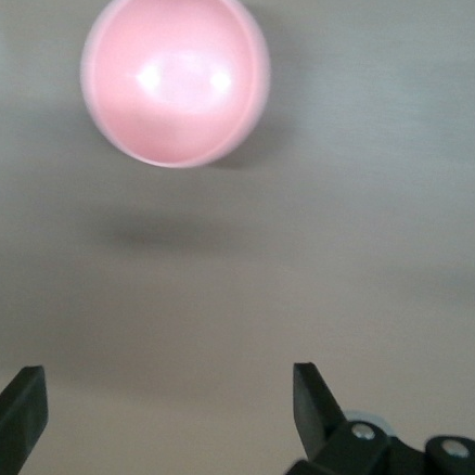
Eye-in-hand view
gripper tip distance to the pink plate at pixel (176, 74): 0.268 m.
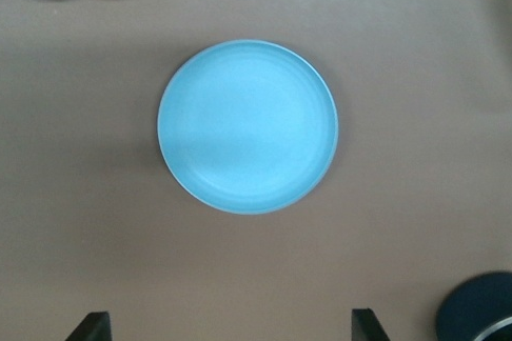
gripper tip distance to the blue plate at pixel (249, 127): 0.329 m.
